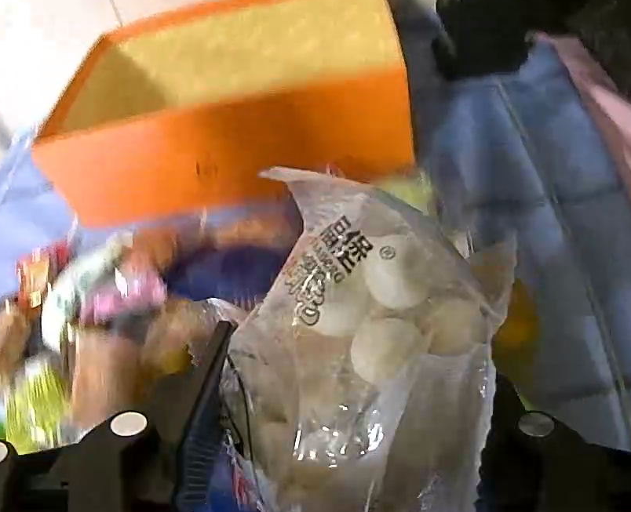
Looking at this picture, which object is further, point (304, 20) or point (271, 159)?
point (304, 20)

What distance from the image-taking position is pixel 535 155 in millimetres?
389

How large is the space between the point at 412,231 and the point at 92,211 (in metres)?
0.398

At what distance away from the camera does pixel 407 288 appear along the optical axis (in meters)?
0.105

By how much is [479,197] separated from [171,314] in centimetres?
25.5

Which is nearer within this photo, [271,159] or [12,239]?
[271,159]

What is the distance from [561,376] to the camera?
275 millimetres

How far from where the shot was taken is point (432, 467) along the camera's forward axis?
0.289 feet

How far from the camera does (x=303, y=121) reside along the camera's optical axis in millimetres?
346

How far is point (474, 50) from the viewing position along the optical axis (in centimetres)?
44.2

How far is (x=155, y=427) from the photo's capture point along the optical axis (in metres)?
0.082

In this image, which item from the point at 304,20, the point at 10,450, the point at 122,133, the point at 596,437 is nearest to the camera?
the point at 10,450

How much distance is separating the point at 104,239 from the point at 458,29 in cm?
40.7

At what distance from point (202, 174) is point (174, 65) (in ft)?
0.706

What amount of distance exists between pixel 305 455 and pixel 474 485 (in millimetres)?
33

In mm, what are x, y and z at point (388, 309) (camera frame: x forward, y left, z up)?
(103, -16, -12)

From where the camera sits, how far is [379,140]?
36.4 cm

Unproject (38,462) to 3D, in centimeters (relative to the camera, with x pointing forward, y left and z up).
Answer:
(7.5, 5.2, -4.0)

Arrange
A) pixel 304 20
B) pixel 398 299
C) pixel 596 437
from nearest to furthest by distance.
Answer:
1. pixel 398 299
2. pixel 596 437
3. pixel 304 20

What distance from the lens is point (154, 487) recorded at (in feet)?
0.235

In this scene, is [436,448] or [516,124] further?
[516,124]

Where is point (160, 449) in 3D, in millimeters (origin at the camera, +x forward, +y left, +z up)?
(80, 28, -35)

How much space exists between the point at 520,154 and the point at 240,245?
255mm
